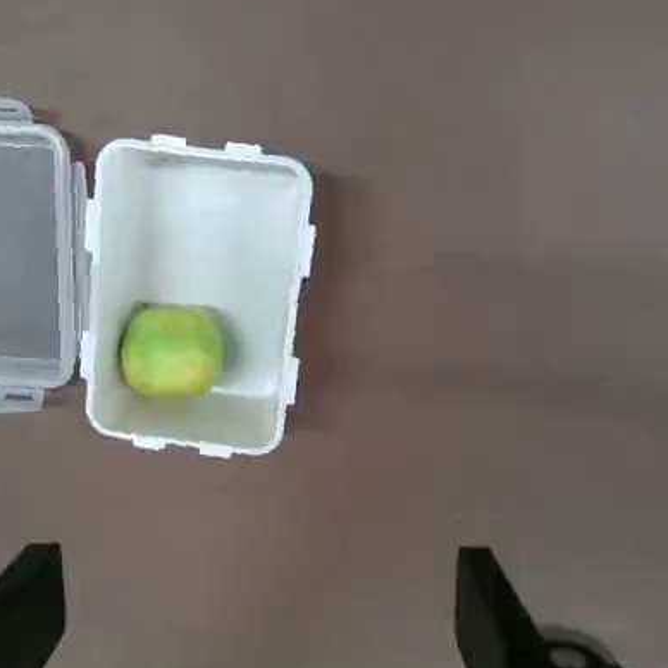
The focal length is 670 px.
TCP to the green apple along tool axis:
355 mm
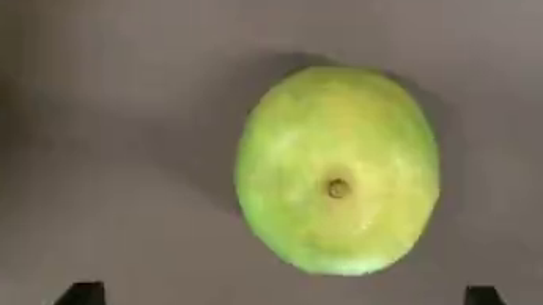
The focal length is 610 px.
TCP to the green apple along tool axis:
62 mm
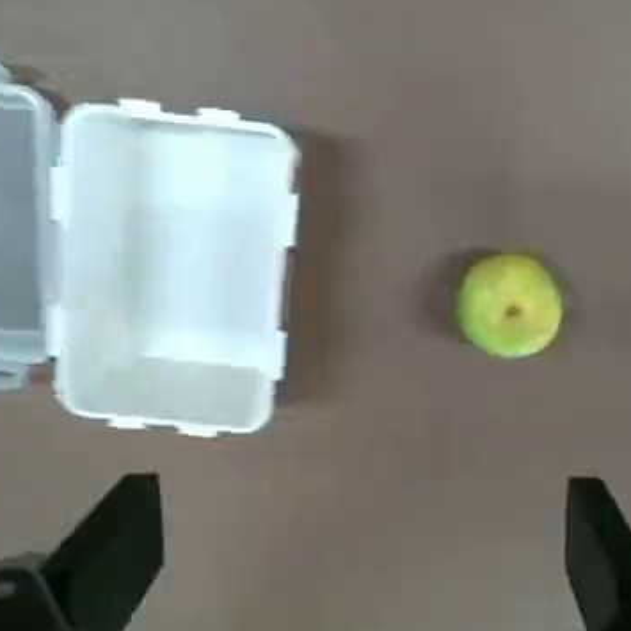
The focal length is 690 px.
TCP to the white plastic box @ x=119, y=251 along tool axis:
384 mm
